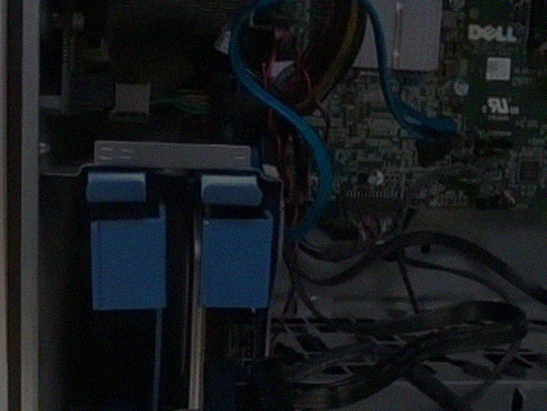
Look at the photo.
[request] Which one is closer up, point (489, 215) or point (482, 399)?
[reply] Point (482, 399)
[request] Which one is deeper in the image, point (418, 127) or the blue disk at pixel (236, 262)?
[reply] Point (418, 127)
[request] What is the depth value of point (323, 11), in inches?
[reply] 9.8 inches
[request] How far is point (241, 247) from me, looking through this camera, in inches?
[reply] 6.8 inches
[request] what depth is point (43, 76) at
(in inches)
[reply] 5.9 inches
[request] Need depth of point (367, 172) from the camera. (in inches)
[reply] 12.7 inches
